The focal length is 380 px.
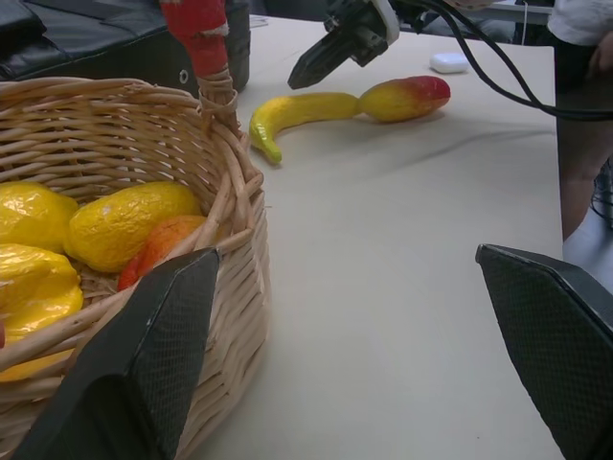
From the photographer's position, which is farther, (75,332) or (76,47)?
(76,47)

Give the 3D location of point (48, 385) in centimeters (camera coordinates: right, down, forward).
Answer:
(-5.7, 3.4, 8.3)

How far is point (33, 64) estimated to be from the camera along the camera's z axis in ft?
0.80

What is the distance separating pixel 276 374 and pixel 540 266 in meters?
0.15

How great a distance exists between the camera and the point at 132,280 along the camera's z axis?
18.3cm

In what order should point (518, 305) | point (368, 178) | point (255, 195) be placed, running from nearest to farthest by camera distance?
point (518, 305)
point (255, 195)
point (368, 178)

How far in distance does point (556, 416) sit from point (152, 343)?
7.5cm

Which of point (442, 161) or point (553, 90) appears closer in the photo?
point (442, 161)

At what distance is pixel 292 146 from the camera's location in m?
0.38

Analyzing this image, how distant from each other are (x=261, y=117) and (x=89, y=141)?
0.18m

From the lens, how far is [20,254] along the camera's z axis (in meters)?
0.17

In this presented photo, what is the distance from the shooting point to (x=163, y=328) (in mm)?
67

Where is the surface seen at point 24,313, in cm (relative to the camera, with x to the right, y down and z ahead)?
(-12.3, 3.6, 16.3)

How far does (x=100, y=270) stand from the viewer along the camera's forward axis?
0.652 ft

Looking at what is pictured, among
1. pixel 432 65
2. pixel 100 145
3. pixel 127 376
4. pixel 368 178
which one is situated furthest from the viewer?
pixel 432 65

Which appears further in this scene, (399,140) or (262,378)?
(399,140)

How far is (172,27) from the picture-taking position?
5.04 inches

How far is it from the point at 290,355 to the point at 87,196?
0.536 feet

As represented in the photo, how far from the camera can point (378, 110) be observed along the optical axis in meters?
0.39

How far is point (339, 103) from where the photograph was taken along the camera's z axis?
15.73 inches

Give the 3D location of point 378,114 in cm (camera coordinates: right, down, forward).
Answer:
(7.5, -12.3, 39.3)

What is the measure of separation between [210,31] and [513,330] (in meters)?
0.13

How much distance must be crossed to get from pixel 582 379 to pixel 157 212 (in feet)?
0.61
